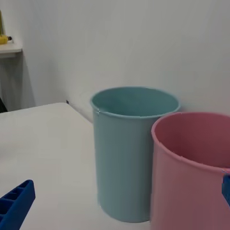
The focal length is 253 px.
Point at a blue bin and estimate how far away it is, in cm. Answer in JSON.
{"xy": [130, 156], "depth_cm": 41.6}
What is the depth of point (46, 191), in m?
0.55
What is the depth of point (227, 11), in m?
0.39
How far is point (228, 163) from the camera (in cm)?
40.6
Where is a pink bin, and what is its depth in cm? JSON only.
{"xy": [212, 214], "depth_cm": 29.2}
